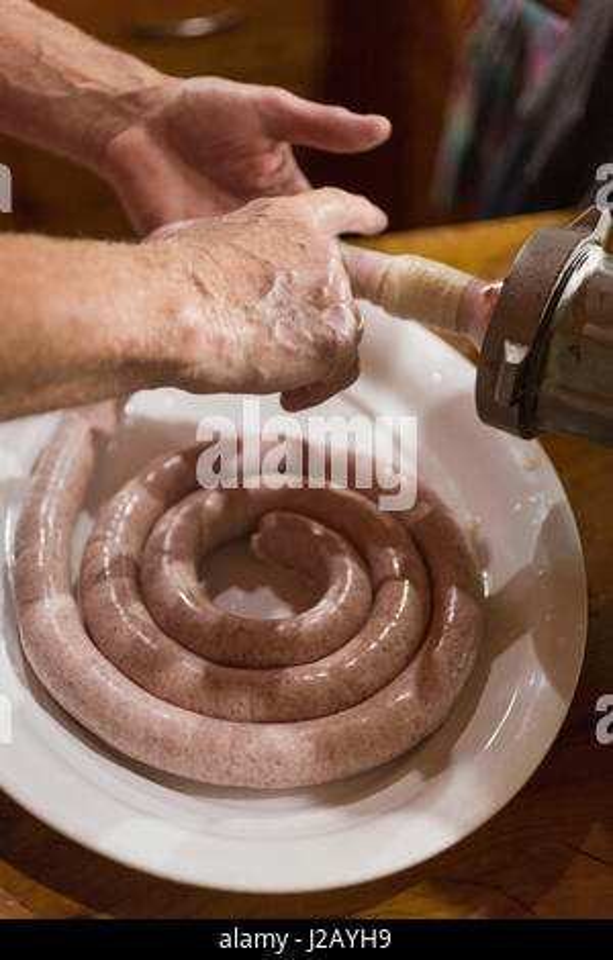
Input: how long is the raw sausage spiral at pixel (223,658)
Report lengths in millimetres.
Output: 230mm end to end.
Input: What depth does the camera see the raw sausage spiral at pixel (223,658) at in millimetres?
Output: Its depth is about 751mm.
